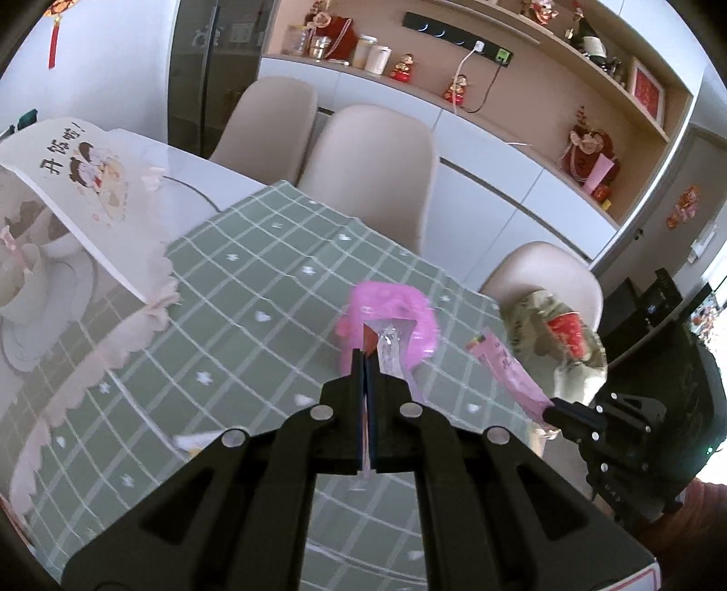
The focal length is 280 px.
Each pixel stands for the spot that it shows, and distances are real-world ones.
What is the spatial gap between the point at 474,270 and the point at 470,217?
9.85 inches

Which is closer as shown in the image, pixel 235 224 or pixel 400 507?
pixel 400 507

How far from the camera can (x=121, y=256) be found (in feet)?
0.79

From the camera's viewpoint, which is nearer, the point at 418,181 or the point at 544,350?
the point at 544,350

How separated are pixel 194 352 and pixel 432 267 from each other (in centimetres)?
38.1

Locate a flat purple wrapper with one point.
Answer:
[392,347]

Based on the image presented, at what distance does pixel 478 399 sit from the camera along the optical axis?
0.33 metres

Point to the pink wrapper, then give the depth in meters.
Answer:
[505,367], 0.185 meters

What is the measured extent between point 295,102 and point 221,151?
0.37 meters

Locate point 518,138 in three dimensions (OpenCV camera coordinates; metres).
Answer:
(0.670, -0.644, 0.921)

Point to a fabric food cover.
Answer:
(77, 181)

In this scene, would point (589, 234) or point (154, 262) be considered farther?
point (589, 234)

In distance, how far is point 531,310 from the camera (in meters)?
0.41

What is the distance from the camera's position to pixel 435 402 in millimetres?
308

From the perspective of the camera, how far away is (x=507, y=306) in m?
0.47

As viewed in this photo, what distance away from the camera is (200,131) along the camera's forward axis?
1229 millimetres

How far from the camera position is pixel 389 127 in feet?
2.51

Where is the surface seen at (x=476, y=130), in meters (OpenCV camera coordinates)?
(0.398, -0.552, 0.790)

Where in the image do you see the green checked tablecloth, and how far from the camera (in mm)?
(255,290), 334 mm

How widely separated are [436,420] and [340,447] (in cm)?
2.8

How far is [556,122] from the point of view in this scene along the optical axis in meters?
0.81
